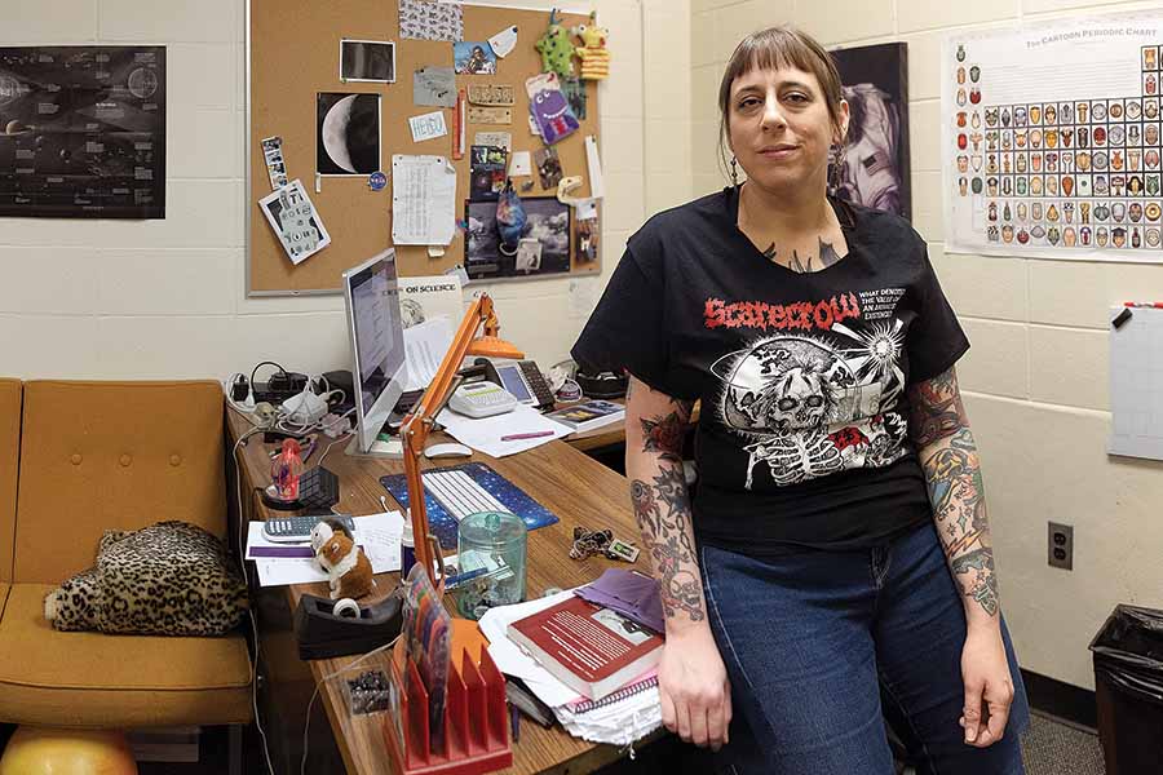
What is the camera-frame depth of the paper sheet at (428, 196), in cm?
294.5
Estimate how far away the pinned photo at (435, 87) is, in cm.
292.4
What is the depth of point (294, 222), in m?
2.787
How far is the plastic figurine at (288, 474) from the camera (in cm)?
197.9
